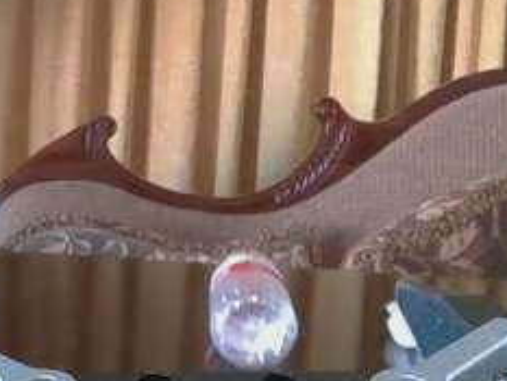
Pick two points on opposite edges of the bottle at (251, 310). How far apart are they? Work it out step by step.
Physical span ~ 5.9 cm
Edge pixels: (209, 310), (292, 310)
Span in the image = 292 - 209 = 83 px
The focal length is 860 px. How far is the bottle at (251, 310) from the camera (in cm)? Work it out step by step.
Depth = focal length * physical span / span in the image = 860 * 5.9 / 83 = 61.1 cm
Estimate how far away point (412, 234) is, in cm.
188.9
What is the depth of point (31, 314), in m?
0.729
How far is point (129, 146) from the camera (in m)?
2.679
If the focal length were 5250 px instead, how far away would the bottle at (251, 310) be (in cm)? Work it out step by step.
Depth = focal length * physical span / span in the image = 5250 * 5.9 / 83 = 373.2 cm
